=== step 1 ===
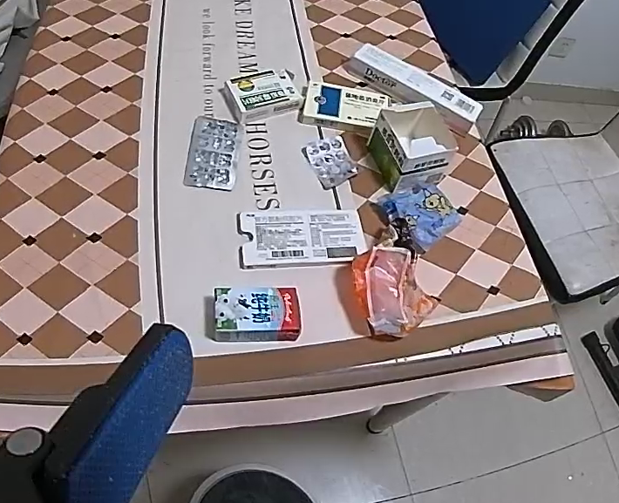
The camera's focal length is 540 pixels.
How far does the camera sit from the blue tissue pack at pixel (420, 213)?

About 24.9 inches from the camera.

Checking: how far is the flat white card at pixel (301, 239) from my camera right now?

Its depth is about 24.0 inches.

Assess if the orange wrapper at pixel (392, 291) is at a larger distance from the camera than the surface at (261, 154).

no

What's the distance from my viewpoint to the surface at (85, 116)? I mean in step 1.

25.6 inches.

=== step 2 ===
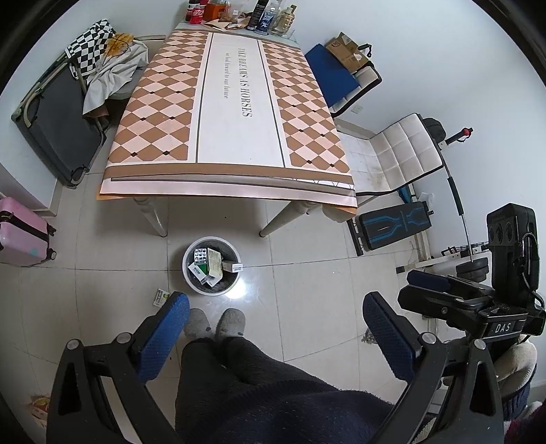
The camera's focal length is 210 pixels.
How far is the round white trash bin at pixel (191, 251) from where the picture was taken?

Roughly 32.6 inches.

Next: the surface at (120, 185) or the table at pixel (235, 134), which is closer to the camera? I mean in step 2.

The closer one is the surface at (120, 185).

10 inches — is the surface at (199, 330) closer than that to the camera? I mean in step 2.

no

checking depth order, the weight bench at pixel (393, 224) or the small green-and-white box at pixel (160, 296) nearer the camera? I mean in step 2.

The nearer one is the small green-and-white box.

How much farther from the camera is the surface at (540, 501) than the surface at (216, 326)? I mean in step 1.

Around 24.8 inches deeper.

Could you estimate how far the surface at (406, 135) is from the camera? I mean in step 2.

It's about 40.9 inches away.

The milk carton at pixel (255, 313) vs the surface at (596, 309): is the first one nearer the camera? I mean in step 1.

yes

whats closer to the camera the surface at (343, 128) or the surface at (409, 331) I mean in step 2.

Going with the surface at (409, 331).

